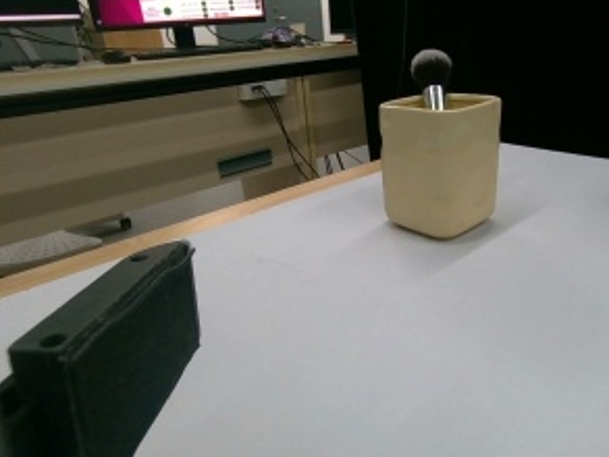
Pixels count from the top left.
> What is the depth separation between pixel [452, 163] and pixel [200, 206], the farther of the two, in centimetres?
Something like 196.2 centimeters.
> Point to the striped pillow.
This image doesn't seem to have a striped pillow in it.
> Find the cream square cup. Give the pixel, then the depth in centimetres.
[441, 163], 34.1 centimeters
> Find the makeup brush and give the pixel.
[431, 73]
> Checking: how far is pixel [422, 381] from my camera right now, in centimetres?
22.8 centimeters from the camera.
